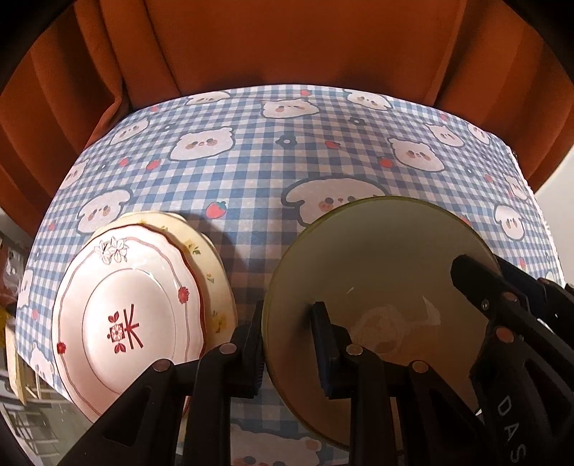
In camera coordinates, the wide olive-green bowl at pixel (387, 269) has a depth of 5 inches.
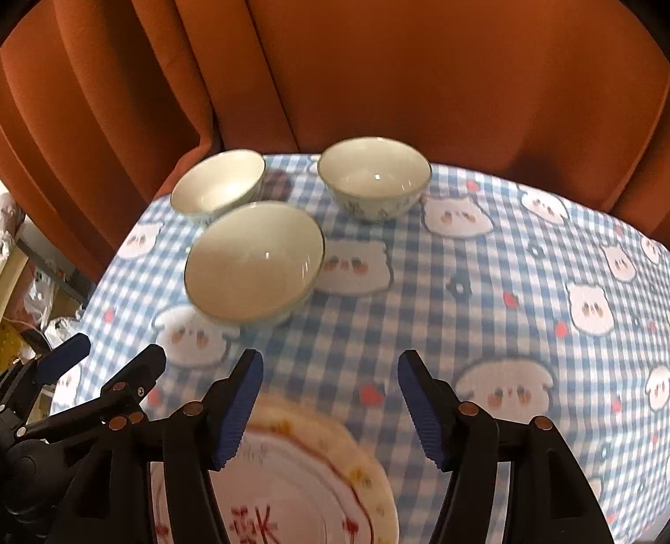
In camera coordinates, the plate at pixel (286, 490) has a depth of 6 inches.
